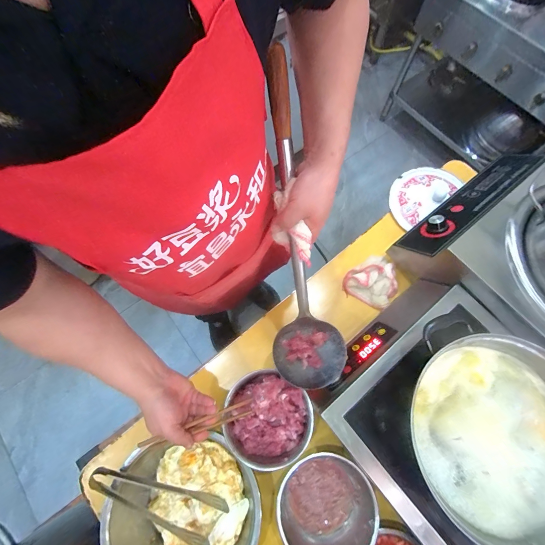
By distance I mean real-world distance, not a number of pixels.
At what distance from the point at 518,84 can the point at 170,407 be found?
1.575m

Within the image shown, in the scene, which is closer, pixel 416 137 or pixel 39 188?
pixel 39 188

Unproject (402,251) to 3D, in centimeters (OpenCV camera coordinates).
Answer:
(32.3, -5.2, 70.1)

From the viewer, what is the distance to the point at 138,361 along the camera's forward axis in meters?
0.432

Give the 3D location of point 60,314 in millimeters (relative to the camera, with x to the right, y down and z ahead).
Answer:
(-275, 54, 367)

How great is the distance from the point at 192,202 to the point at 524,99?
1446 mm

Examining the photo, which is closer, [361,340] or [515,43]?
[361,340]

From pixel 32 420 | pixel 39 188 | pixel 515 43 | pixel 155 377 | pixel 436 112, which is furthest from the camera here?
pixel 436 112

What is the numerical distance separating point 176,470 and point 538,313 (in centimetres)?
70.1

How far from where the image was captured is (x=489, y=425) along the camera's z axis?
0.428m

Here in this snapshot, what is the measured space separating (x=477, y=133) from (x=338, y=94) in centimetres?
143.7

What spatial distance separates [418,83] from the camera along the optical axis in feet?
5.008

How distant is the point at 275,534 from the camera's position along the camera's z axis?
52.7 centimetres

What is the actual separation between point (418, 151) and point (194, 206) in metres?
1.717

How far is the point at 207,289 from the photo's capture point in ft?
1.722

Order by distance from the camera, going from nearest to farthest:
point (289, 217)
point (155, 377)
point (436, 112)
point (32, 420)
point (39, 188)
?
1. point (39, 188)
2. point (289, 217)
3. point (155, 377)
4. point (32, 420)
5. point (436, 112)

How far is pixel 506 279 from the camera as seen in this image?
1.713ft

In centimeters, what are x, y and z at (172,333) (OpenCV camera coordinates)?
(-45.1, 27.5, 127.3)

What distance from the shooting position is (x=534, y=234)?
0.510 metres

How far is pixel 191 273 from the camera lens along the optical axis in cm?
40.3

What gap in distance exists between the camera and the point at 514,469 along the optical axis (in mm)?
407

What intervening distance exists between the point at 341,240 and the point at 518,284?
923 mm

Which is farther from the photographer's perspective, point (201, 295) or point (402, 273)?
point (402, 273)
